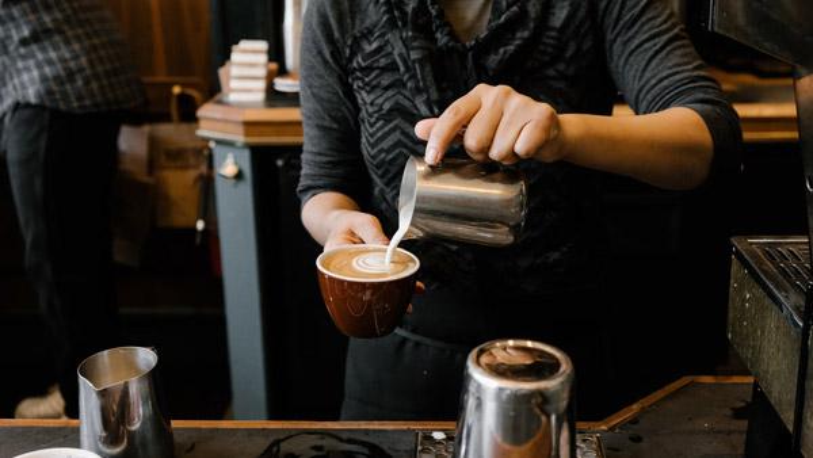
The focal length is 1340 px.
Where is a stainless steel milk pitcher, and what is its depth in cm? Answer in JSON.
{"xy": [465, 201], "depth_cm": 126.8}
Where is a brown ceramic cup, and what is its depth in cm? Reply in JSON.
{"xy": [366, 294], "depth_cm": 126.0}
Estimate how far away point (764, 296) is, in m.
1.199
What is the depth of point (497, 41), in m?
1.425
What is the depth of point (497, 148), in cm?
124.5
